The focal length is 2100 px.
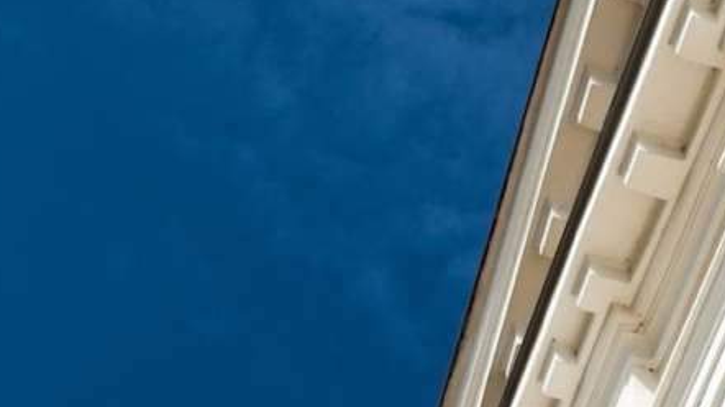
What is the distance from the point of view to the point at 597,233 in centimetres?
1956

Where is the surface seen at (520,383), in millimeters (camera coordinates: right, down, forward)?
(1595, 1807, 21020)

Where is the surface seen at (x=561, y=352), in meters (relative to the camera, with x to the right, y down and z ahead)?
(1.96, 1.45, 20.48)

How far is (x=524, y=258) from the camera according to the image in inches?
947

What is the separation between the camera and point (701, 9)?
58.5 feet

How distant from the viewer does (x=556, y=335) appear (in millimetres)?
20436

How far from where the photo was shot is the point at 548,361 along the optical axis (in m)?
20.6

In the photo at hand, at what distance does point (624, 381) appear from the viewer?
19.9m

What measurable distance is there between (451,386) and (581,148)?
14.2 ft

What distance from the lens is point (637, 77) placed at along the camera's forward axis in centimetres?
1859

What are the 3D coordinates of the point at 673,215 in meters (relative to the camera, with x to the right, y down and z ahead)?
(2.85, 0.11, 19.12)

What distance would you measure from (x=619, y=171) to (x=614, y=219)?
0.55 metres

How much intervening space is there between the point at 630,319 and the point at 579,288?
1.86 feet

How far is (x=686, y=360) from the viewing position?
18947mm

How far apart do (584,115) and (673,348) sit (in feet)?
13.6

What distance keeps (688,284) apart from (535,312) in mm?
2102

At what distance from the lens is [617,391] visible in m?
20.0

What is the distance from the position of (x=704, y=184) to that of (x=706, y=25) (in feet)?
5.49
